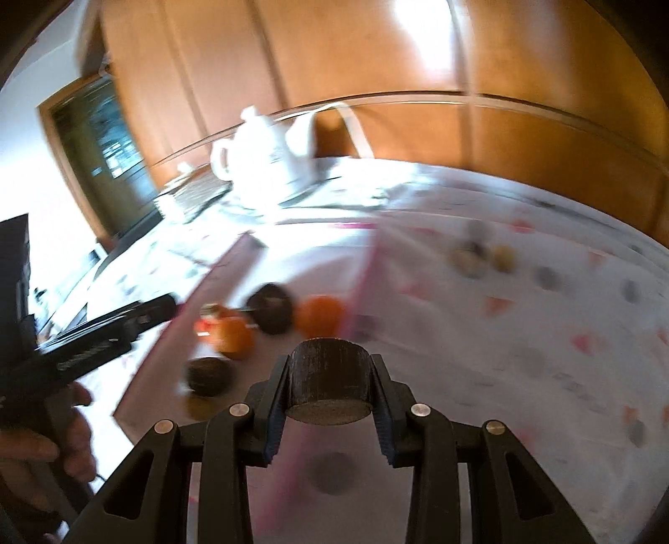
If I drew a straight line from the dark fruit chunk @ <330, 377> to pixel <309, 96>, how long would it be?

About 533 millimeters.

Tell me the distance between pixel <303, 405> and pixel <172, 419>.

About 179 millimeters.

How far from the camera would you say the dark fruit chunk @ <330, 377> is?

About 91 millimeters.

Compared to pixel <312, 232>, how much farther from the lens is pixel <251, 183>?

About 105 millimeters.

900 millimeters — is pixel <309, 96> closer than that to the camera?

Yes.

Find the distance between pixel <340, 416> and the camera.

About 97 millimeters.

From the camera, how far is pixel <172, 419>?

About 182 millimeters.

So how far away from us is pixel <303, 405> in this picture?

About 89 millimeters.

